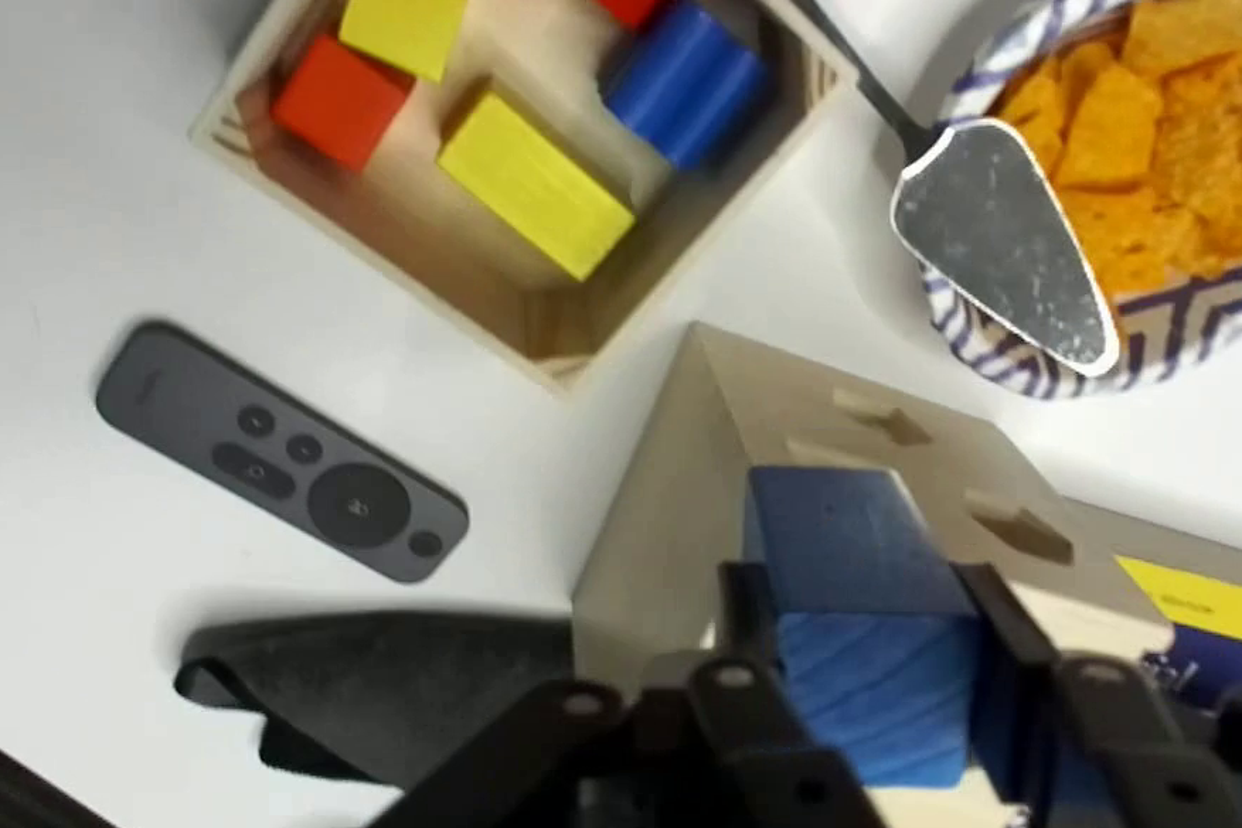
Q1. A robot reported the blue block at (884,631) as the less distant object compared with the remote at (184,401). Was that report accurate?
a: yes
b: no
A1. a

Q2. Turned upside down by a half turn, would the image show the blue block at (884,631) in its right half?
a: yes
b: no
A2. b

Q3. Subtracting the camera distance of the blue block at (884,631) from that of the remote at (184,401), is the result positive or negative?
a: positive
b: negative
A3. a

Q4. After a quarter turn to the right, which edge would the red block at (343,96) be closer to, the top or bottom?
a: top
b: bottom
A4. a

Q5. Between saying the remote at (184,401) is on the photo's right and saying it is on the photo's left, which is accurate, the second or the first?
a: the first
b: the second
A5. b

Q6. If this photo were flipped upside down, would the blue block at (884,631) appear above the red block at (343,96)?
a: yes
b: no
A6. a

